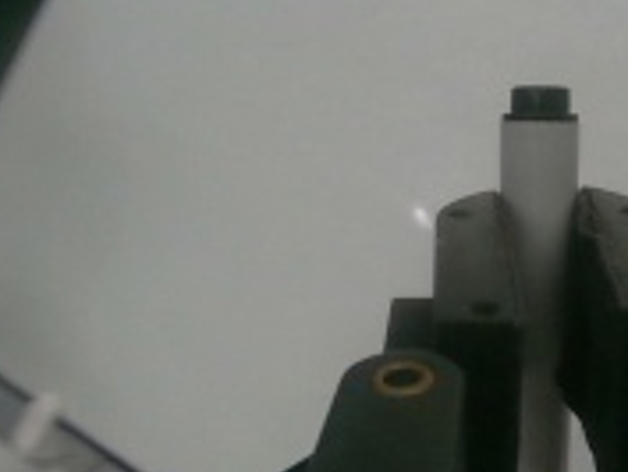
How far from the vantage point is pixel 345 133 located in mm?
258

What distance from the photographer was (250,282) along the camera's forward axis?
0.263m

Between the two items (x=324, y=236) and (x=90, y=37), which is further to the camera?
(x=90, y=37)

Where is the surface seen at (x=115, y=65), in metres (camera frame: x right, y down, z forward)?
(-0.079, -0.070, 0.336)

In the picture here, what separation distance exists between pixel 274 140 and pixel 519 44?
9.2 cm

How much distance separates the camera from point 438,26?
9.79 inches

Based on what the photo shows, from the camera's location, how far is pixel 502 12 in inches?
9.30

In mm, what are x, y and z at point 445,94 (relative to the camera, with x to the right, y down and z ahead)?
(41, -45, 240)

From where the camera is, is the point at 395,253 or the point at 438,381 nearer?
the point at 438,381

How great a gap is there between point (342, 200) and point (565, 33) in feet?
0.287

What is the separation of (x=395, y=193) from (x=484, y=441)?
0.165 m

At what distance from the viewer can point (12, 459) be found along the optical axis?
0.326 meters

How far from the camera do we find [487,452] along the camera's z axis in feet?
0.258

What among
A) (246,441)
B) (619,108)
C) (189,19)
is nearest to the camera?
(619,108)

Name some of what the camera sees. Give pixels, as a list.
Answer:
- marker (537,196)

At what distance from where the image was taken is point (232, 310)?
0.264m

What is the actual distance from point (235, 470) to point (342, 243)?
7.6cm

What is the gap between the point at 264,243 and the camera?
0.866 ft
